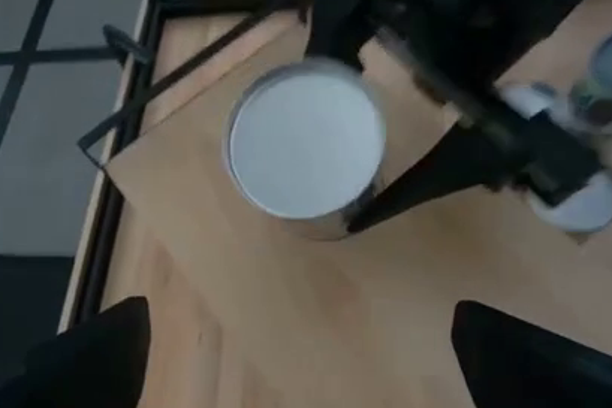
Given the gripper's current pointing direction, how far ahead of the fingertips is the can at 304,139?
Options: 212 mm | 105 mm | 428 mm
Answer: 105 mm
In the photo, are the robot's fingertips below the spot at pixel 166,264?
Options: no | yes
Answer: yes
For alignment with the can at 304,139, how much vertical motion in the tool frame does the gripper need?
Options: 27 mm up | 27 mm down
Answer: 27 mm up
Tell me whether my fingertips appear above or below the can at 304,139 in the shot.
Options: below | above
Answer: below
